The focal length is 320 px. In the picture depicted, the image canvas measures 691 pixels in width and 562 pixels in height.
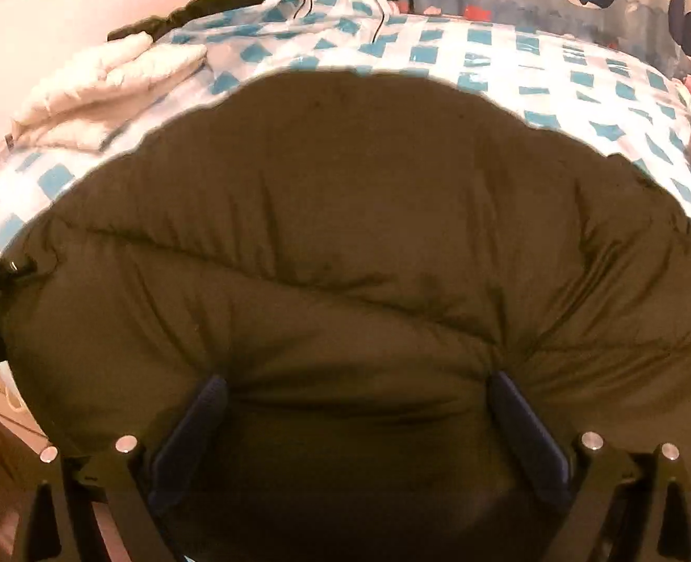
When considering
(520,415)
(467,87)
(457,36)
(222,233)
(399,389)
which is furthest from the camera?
(457,36)

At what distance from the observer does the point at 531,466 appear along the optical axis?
0.070 metres

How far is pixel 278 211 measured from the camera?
133mm

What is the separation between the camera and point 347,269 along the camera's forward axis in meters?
0.122

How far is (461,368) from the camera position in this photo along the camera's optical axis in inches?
4.35

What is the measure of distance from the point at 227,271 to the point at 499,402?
12.0 centimetres

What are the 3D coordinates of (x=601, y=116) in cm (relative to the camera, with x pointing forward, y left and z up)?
(32.7, -38.9, 25.7)

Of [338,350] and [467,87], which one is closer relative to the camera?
[338,350]

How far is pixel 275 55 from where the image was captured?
51.5cm

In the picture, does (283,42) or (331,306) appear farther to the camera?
(283,42)

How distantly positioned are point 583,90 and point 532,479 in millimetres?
624

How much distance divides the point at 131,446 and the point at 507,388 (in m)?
0.116

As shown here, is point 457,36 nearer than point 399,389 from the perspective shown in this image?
No

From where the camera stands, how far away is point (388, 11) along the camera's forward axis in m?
0.624

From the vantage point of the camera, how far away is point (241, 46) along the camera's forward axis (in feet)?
1.624

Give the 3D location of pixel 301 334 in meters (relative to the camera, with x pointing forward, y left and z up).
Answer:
(0.118, 0.016, -0.020)

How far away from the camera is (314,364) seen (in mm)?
113

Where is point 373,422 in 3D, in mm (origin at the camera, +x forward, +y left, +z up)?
(108, -10, -51)

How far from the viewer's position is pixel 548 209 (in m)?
0.122

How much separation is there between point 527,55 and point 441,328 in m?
0.676

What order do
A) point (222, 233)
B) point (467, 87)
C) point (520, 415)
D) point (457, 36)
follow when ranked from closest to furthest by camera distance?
point (520, 415), point (222, 233), point (467, 87), point (457, 36)

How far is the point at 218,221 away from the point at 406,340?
0.313ft

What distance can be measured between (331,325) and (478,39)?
0.711 meters
